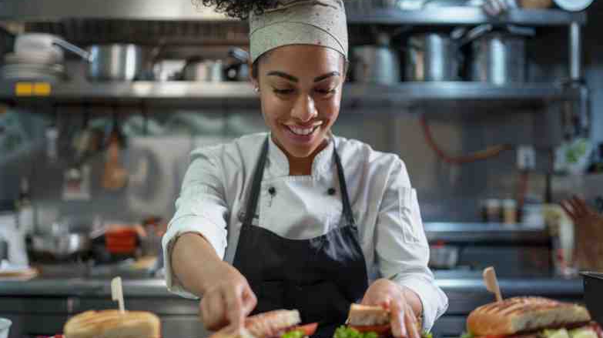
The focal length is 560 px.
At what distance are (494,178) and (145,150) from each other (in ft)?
8.44

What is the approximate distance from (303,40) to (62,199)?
306cm

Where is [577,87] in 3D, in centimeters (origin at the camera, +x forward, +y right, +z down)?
(345, 171, -51)

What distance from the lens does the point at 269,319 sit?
1.26 meters

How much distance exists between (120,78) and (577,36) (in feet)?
9.85

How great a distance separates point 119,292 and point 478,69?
295 centimetres

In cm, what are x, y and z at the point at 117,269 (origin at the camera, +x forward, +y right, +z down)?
(324, -107, 58)

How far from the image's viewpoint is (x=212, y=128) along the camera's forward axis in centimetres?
411

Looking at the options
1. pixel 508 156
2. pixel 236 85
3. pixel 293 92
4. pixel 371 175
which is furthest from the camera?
pixel 508 156

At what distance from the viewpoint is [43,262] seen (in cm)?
363

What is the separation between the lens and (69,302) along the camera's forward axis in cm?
304

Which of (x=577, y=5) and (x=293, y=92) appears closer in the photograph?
(x=293, y=92)

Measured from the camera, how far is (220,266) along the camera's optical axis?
1.34 metres

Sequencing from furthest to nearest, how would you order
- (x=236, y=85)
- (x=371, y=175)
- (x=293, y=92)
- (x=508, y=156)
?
(x=508, y=156) > (x=236, y=85) > (x=371, y=175) > (x=293, y=92)

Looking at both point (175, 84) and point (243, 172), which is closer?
point (243, 172)

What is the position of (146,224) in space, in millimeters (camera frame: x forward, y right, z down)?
(3877, -1078, 386)

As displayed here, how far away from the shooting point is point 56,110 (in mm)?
4066

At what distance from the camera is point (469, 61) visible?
3723mm

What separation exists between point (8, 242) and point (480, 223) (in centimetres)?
318

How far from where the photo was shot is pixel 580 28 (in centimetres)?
408

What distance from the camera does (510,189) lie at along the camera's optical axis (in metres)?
4.10

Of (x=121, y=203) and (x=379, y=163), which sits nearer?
(x=379, y=163)

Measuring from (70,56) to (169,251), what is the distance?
308 cm
